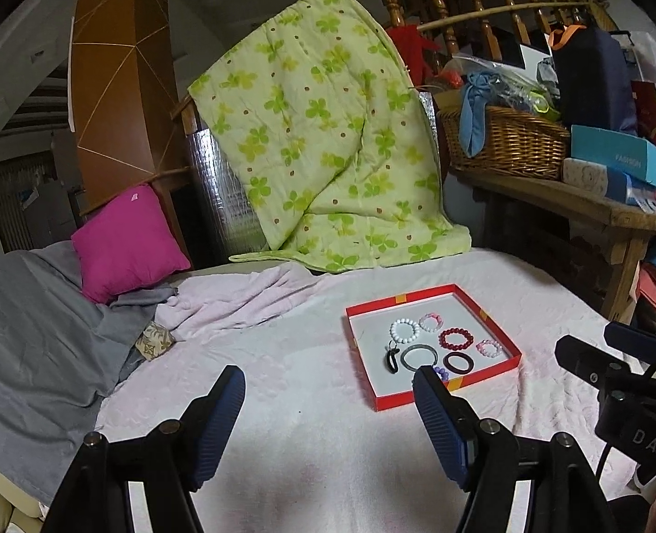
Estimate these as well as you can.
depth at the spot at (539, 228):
89.2 centimetres
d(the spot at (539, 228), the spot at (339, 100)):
91.3 centimetres
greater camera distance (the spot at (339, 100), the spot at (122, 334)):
the spot at (339, 100)
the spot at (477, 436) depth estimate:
6.5 centimetres
